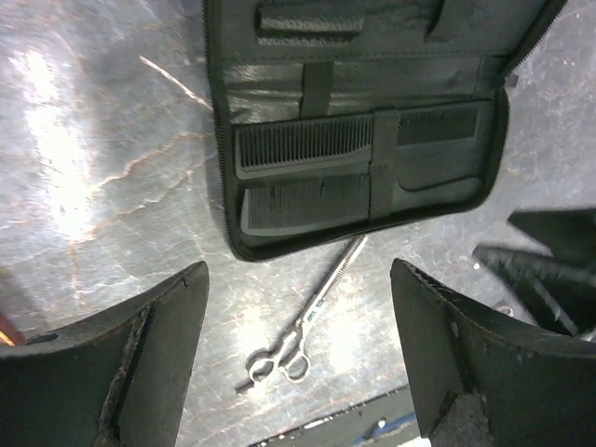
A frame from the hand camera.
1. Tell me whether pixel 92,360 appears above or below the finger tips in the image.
Pixel 92,360 appears below the finger tips in the image.
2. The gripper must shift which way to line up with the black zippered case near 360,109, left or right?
right
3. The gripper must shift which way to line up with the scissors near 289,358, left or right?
left
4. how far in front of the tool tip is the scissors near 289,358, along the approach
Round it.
1 inch ahead.
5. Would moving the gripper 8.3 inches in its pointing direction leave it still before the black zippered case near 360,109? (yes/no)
No.
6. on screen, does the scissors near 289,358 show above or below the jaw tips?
In the photo, the scissors near 289,358 is below the jaw tips.
